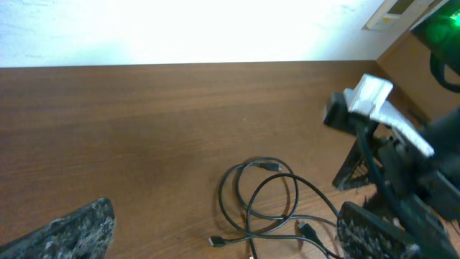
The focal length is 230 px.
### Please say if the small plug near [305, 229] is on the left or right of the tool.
right

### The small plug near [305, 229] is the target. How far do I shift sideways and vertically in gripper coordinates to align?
140 millimetres right; 282 millimetres down

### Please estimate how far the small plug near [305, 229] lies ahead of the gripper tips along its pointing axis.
235 millimetres

